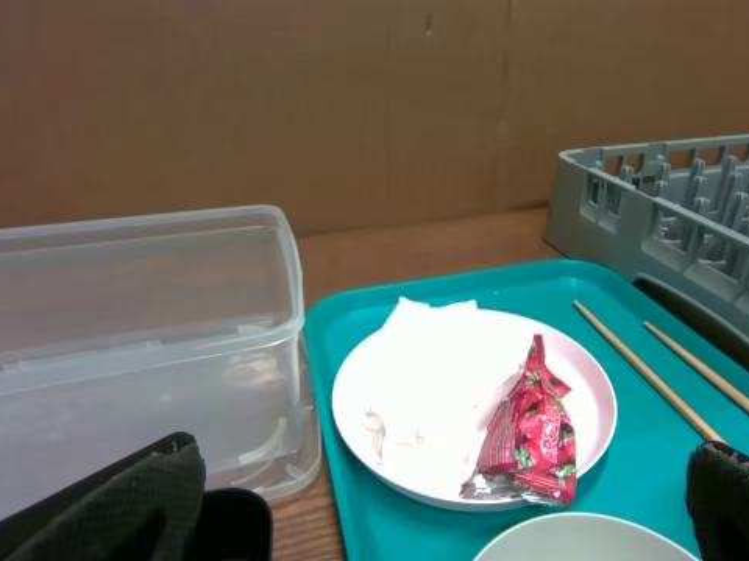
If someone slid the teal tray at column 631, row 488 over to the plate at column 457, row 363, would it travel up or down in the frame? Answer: up
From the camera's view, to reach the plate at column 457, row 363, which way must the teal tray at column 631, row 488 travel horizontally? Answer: left
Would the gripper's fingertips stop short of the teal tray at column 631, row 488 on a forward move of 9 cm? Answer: Yes.
